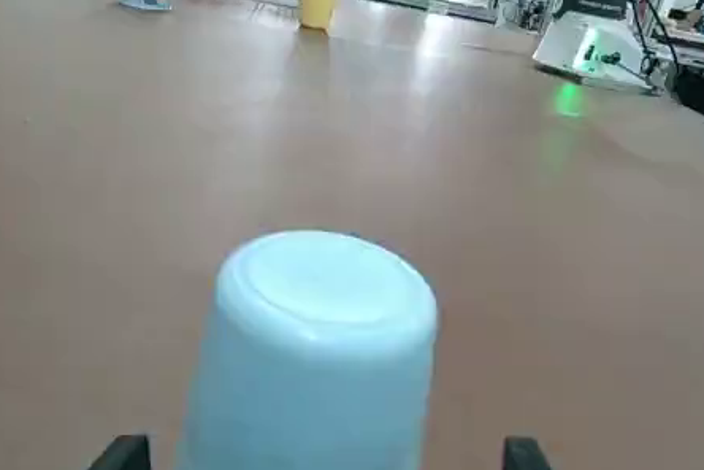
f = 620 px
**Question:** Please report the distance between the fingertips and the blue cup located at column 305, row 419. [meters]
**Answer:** 0.020 m

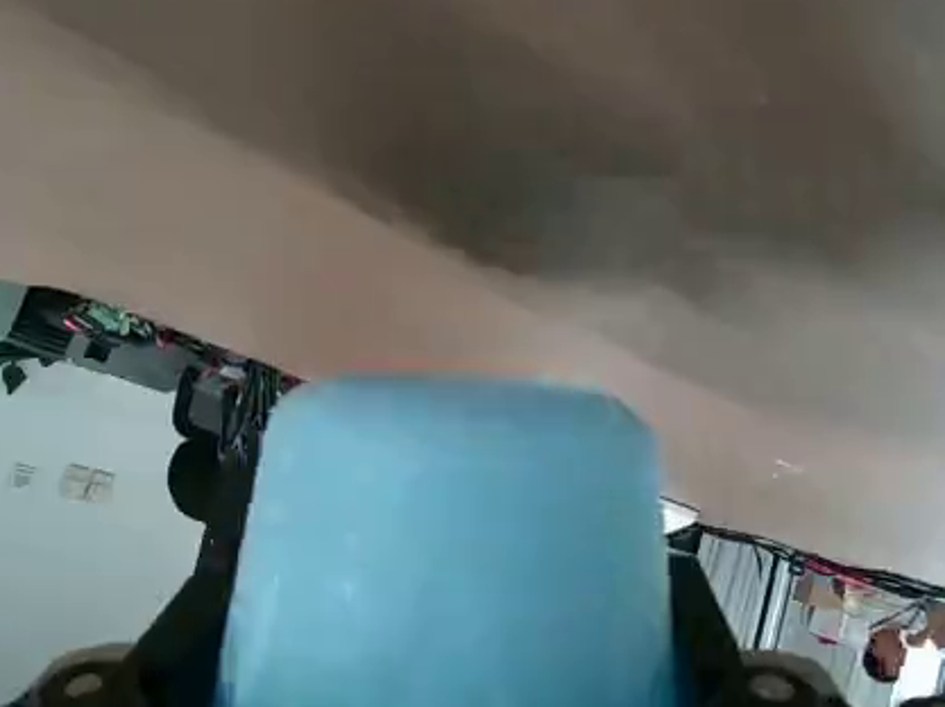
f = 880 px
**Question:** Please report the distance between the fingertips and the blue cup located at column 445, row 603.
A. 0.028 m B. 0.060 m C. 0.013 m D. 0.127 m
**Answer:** B

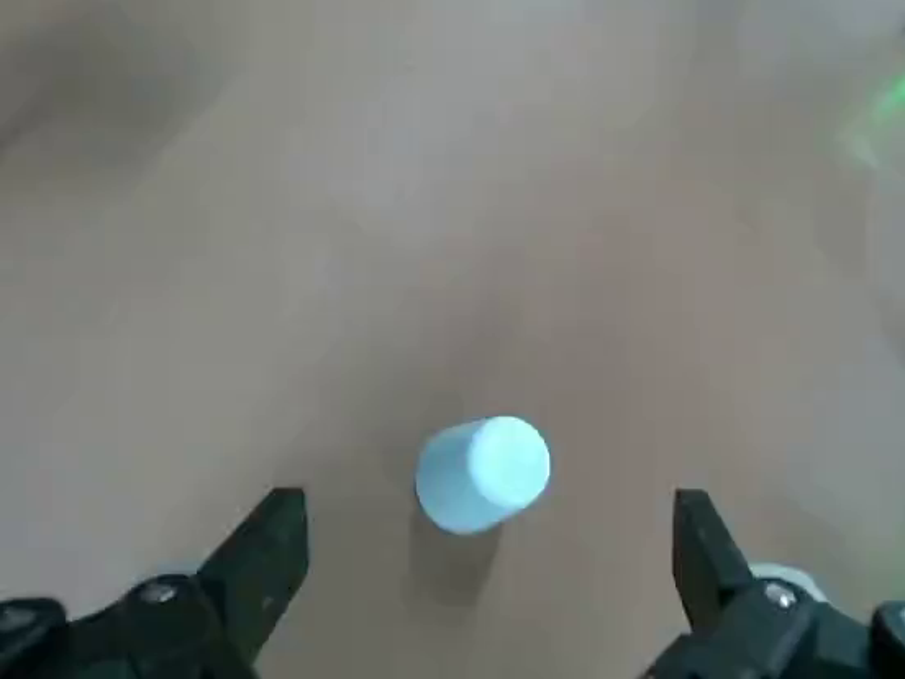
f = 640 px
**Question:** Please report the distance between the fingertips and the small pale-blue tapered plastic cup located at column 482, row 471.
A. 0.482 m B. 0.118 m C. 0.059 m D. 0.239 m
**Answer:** D

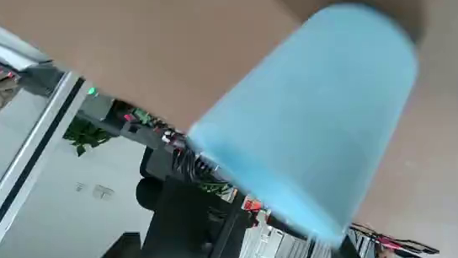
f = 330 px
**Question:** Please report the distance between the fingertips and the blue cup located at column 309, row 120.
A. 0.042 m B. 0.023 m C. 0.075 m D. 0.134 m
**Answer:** C

